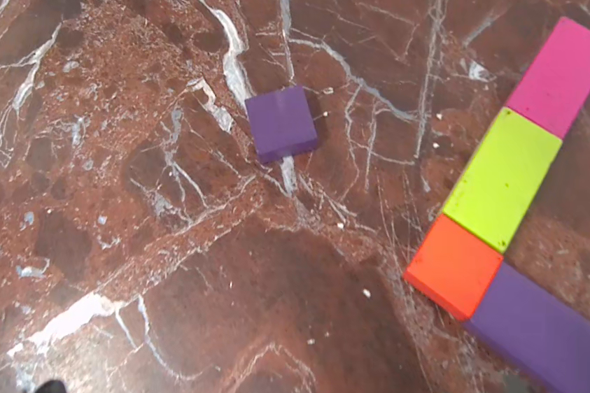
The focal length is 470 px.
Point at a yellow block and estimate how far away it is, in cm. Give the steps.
Pixel: (494, 191)
Opposite edges: (471, 232), (534, 124)
Size in pixels = sqrt((534 - 471)**2 + (232 - 124)**2) = 125 px
Physical size ~ 5.8 cm
Distance = focal length * physical size / size in pixels = 470 * 5.8 / 125 = 21.8 cm
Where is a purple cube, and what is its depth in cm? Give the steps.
Pixel: (279, 112)
Opposite edges: (272, 92), (290, 155)
Size in pixels = sqrt((290 - 272)**2 + (155 - 92)**2) = 66 px
Physical size ~ 3.2 cm
Distance = focal length * physical size / size in pixels = 470 * 3.2 / 66 = 22.8 cm
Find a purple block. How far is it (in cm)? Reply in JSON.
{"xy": [531, 328], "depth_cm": 19.0}
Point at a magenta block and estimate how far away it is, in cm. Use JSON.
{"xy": [555, 86], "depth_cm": 22.8}
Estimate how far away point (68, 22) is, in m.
0.282
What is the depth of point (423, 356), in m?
0.202
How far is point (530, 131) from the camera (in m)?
0.221
